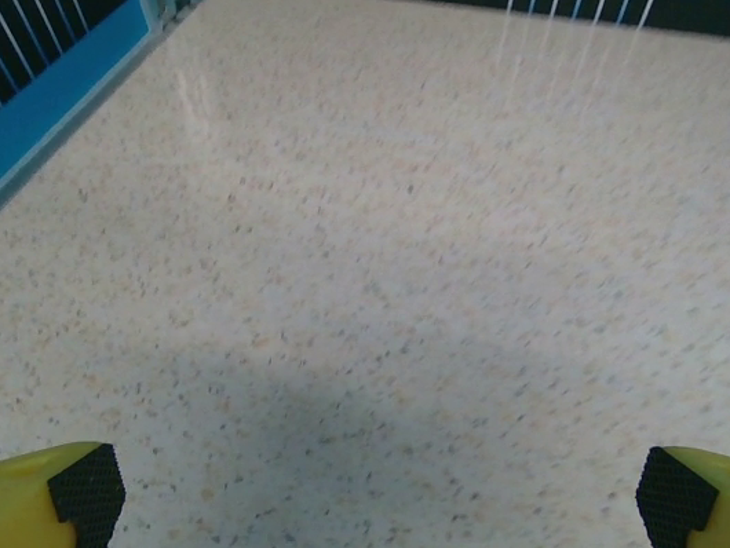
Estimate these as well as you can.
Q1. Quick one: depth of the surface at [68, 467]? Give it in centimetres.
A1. Approximately 8.0 centimetres.

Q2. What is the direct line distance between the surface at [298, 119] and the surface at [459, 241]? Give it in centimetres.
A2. approx 14.6 centimetres

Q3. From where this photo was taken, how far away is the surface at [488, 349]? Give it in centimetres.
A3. It's roughly 24.5 centimetres from the lens.

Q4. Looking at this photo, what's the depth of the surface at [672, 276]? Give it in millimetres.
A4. About 273 millimetres from the camera.

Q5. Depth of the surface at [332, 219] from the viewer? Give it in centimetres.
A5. Looks like 29.8 centimetres.

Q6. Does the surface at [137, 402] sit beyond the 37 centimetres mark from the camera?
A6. Nope.

